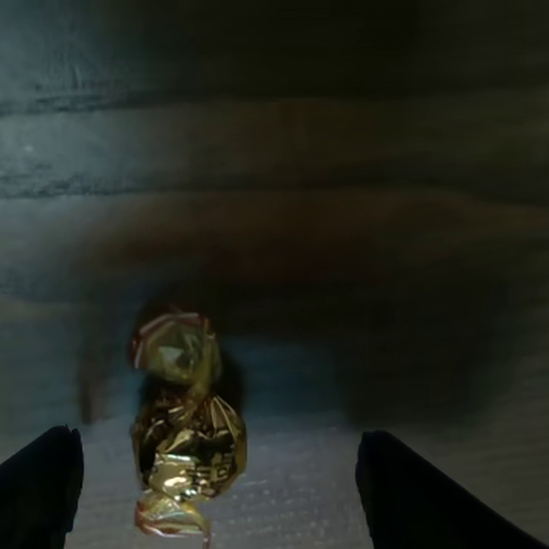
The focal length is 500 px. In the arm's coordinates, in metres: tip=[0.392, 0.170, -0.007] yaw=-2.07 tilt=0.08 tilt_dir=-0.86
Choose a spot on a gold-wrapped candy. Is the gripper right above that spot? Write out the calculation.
Gold-wrapped candy: pixel (183, 415)
Where the gripper would land: (227, 432)
Offset right in the image ≈ -0.009 m
Offset up in the image ≈ 0.008 m
Image right, in the arm's axes = (cos(yaw), sin(yaw)) = (cos(-2.07), sin(-2.07)) = (-0.479, -0.878)
Image up, in the arm's axes = (-sin(yaw), cos(yaw)) = (0.878, -0.479)
Move = offset right * image right + offset up * image up = -0.009 * (-0.479, -0.878) + 0.008 * (0.878, -0.479) = (0.011, 0.004) m
Goal = tip + move = (0.392, 0.170) + (0.011, 0.004) = (0.403, 0.174) m
Length of the move = sqrt(0.011^2 + 0.004^2) = 0.012 m
Lined up (within 0.02 m)? 0.012 < 0.02, so yes
